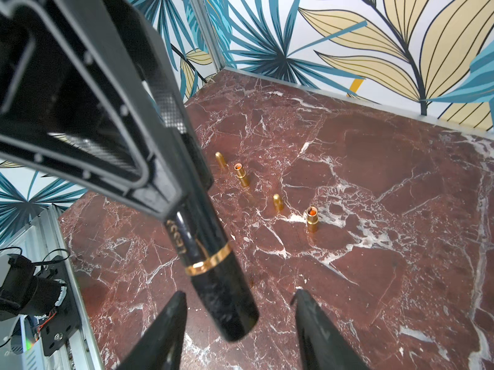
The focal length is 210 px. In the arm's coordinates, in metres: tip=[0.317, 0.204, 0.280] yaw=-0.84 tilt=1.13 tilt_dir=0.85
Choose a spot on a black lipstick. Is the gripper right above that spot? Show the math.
Black lipstick: pixel (204, 253)
Where the gripper would land: (240, 301)
Error right in the image ≈ -0.004 m
Error up in the image ≈ 0.009 m
Image right, in the arm's axes = (cos(yaw), sin(yaw)) = (cos(-0.84), sin(-0.84)) = (0.667, -0.745)
Image up, in the arm's axes = (-sin(yaw), cos(yaw)) = (0.745, 0.667)
Move = error right × image right + error up × image up = -0.004 × (0.667, -0.745) + 0.009 × (0.745, 0.667) = (0.004, 0.009) m
Target = tip + move = (0.317, 0.204) + (0.004, 0.009) = (0.321, 0.213) m
Length of the move = √(0.004² + 0.009²) = 0.010 m
Lined up (within 0.02 m)? 0.010 < 0.02, so yes
